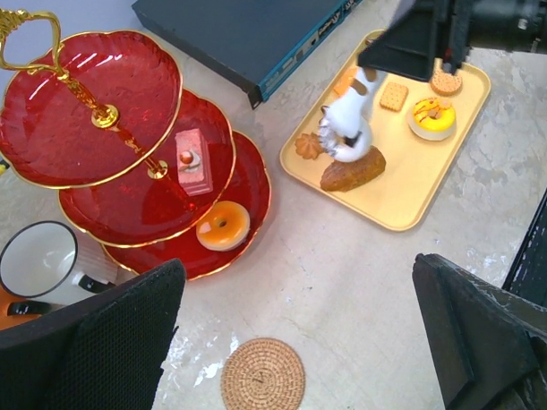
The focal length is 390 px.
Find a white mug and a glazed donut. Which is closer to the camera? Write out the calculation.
White mug: at (57, 270), depth ≈ 44.0 cm
Glazed donut: at (223, 226), depth ≈ 49.2 cm
Depths: 44.0 < 49.2
Answer: white mug
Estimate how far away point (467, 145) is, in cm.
56.7
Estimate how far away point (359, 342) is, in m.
0.470
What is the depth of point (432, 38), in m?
0.320
